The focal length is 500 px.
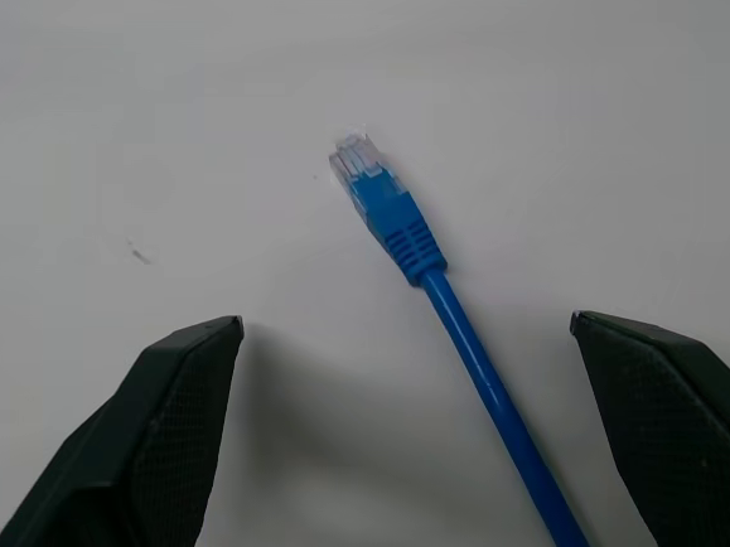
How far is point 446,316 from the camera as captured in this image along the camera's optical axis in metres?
0.10

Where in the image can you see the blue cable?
(435,279)

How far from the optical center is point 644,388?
0.08 metres

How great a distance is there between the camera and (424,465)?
3.91 inches

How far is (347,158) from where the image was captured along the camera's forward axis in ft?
0.38

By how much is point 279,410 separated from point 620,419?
0.06 metres

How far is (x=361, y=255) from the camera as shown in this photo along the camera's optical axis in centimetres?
11.3

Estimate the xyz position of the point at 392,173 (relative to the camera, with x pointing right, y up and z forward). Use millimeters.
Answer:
(7, 24, 118)

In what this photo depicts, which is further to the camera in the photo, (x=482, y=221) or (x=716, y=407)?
(x=482, y=221)

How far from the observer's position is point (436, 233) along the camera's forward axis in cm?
11.4

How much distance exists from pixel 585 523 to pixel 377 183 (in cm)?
8.0

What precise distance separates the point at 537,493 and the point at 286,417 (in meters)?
0.05

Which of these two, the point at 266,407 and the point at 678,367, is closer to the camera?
the point at 678,367

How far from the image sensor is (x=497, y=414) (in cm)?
9.6

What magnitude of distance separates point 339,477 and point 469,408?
0.03 m

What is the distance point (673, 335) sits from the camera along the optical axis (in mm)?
78

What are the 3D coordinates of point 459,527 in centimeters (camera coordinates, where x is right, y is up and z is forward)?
(1.8, -5.0, 9.6)
